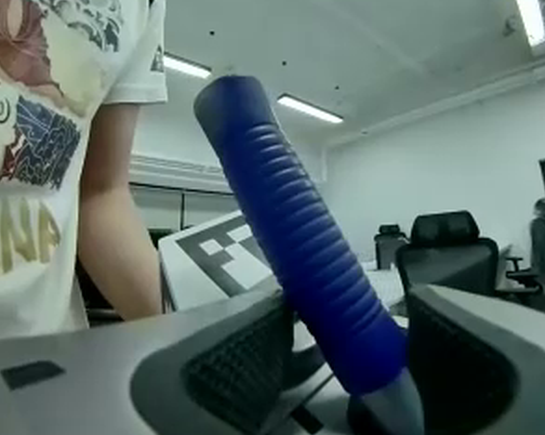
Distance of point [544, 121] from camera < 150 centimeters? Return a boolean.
false
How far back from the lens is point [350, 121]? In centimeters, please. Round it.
about 544 centimeters
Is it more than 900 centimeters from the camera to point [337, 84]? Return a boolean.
false
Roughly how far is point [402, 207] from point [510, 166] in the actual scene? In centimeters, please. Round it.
about 199 centimeters
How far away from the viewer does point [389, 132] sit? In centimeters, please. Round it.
about 476 centimeters
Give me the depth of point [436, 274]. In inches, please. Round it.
about 55 inches
